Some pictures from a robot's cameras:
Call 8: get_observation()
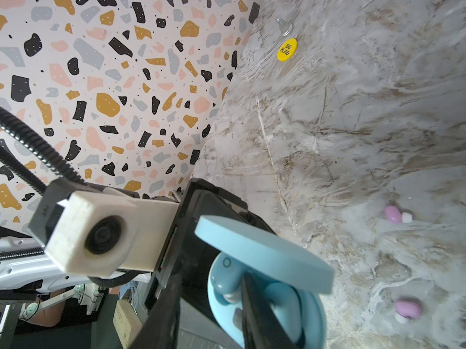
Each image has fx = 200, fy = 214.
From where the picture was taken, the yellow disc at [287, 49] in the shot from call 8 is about 0.483 m away.
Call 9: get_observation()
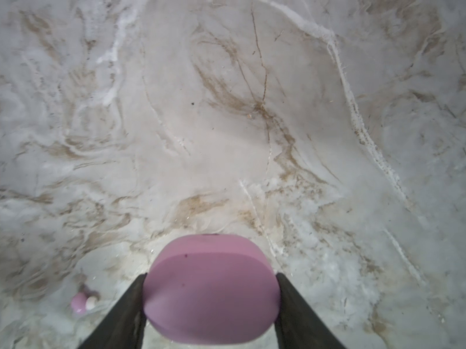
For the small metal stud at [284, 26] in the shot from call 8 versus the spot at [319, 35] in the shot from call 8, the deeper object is the small metal stud at [284, 26] in the shot from call 8.
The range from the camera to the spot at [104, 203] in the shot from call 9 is 0.216 m.
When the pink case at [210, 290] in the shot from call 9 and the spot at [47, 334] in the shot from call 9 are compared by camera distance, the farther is the spot at [47, 334] in the shot from call 9.
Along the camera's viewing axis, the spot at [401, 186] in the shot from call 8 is 0.284 m out.
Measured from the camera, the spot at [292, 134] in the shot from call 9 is 0.222 m away.
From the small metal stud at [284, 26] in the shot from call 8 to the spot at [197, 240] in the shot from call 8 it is 0.568 m.
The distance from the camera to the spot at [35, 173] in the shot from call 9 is 0.212 m.
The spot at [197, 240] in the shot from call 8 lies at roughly 0.141 m from the camera.
